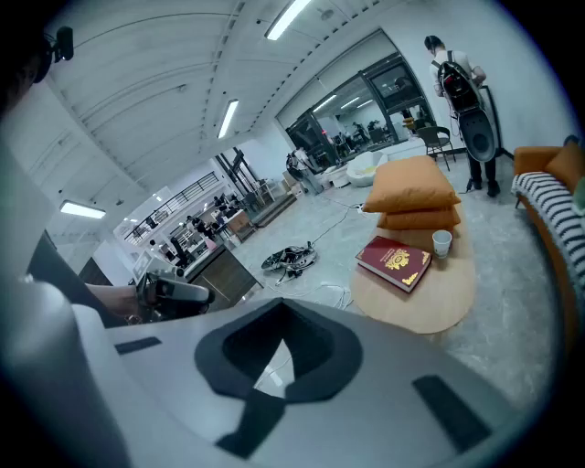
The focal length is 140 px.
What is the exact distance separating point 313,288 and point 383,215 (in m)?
0.872

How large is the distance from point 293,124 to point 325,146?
1.166m

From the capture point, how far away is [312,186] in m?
3.418

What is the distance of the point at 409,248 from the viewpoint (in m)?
0.434

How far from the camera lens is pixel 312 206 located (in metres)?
3.010

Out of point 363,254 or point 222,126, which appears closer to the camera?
point 363,254

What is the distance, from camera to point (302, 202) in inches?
146.03

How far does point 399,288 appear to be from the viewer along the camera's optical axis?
15.28 inches

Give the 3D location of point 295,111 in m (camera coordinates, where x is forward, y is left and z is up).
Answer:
(2.978, -0.283, 3.293)

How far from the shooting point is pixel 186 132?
2.116m

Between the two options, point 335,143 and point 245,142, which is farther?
point 245,142

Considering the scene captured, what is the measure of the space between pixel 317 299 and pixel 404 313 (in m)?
0.814

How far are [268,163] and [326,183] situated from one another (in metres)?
2.329

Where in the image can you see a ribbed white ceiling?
(156, 65)

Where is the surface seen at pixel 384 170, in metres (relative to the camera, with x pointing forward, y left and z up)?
(0.615, -0.537, 0.349)

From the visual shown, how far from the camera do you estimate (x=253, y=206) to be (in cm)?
502.8

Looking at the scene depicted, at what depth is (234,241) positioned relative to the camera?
3.772 metres

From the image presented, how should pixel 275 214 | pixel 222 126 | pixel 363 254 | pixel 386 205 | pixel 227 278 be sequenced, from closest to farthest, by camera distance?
pixel 386 205
pixel 363 254
pixel 227 278
pixel 222 126
pixel 275 214
